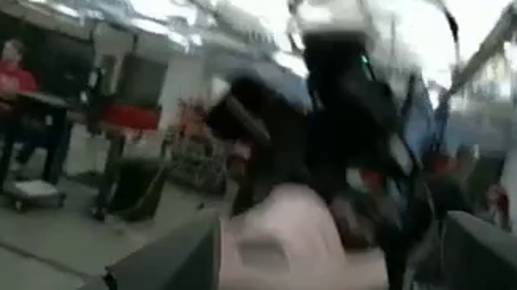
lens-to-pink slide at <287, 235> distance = 36.6 cm
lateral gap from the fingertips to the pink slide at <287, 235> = left: 1.0 cm
